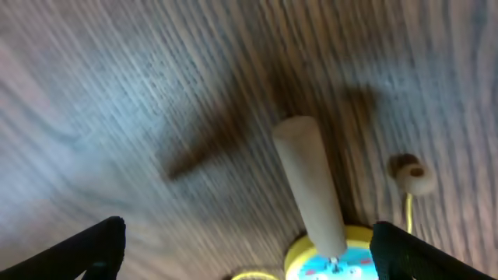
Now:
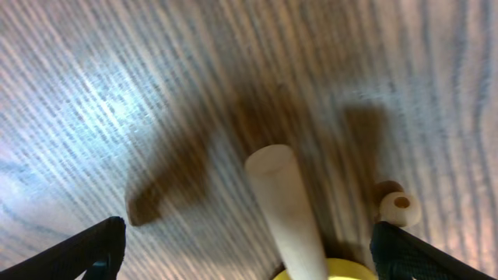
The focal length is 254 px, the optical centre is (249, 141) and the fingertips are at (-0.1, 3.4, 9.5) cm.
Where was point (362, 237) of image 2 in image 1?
[378, 205]
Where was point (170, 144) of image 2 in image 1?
[204, 116]
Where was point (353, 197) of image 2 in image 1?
[371, 167]
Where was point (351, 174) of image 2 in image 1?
[370, 146]
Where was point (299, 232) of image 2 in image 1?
[320, 195]
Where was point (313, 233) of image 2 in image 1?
[333, 198]
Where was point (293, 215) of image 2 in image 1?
[314, 177]
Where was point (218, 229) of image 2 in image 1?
[244, 197]
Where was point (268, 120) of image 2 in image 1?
[293, 94]
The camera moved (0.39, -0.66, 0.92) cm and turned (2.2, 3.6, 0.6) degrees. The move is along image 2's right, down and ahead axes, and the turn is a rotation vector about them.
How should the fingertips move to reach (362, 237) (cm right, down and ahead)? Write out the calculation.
Same point in image 1: (378, 205)
Lens distortion: small
Without the rotation = (378, 205) rotated by (-2.2, -3.6, -0.6) degrees = (360, 212)
Disparity in y = 212 - 237 = -25 px
Pixels from centre = 212 - 141 = 71 px
Depth = (focal length × move down - pixels from centre × move ahead) / disparity = (254 × (-0.66) - 71 × 0.92) / (-25) = (-167.64 - 65.32) / (-25) = -232.96 / (-25) = 9.3 cm
Right of the camera = (x - centre x) × depth / focal length = (362 - 249) × 9.3 / 254 = 4.1 cm
Down from the camera = (y - centre y) × depth / focal length = (237 - 141) × 9.3 / 254 = 3.5 cm
Offset = (right, down, depth) - fingertips = (4.1, 3.5, 9.3) - (-0.1, 3.4, 9.5) = (4.2, 0.1, -0.2) cm
Between the fingers? maybe
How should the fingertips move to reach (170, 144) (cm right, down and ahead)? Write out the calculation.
Same point in image 1: (204, 116)
Lens distortion: small
Without the rotation = (204, 116) rotated by (-2.2, -3.6, -0.6) degrees = (187, 126)
Disparity in y = 126 - 144 = -18 px
Pixels from centre = 126 - 141 = -15 px
Depth = (focal length × move down - pixels from centre × move ahead) / disparity = (254 × (-0.66) - (-15) × 0.92) / (-18) = (-167.64 - (-13.8)) / (-18) = -153.84 / (-18) = 8.5 cm
Right of the camera = (x - centre x) × depth / focal length = (170 - 249) × 8.5 / 254 = -2.6 cm
Down from the camera = (y - centre y) × depth / focal length = (144 - 141) × 8.5 / 254 = 0.1 cm
Offset = (right, down, depth) - fingertips = (-2.6, 0.1, 8.5) - (-0.1, 3.4, 9.5) = (-2.5, -3.3, -1.0) cm
Between the fingers? no
